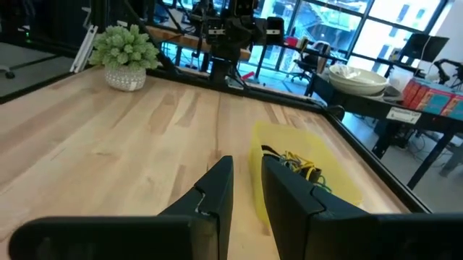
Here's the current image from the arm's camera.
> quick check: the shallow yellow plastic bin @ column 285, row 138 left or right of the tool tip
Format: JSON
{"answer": "right"}
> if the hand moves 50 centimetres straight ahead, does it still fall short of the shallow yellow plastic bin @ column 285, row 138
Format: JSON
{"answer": false}
